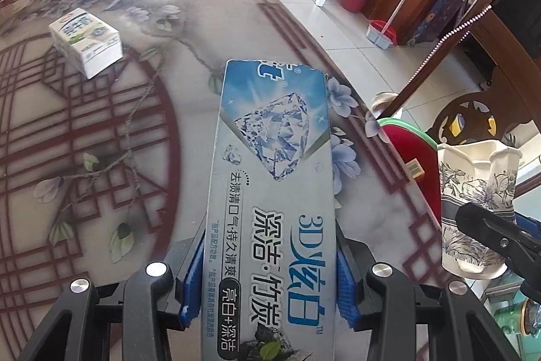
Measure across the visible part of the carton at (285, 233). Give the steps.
True size ≈ 4.6 cm
Edge pixels: (205, 231), (335, 235)
Size in pixels = √((335 − 205)² + (235 − 231)²) = 130 px
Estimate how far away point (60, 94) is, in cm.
22.5
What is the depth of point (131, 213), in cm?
19.7
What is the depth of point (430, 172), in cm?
48.8
